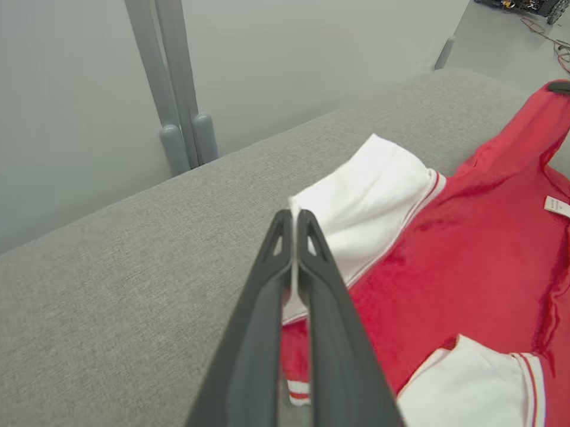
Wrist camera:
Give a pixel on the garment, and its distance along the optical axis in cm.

(466, 267), 27.0 centimetres

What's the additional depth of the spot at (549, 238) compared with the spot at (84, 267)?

Something like 5.4 centimetres.

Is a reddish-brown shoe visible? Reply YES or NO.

NO

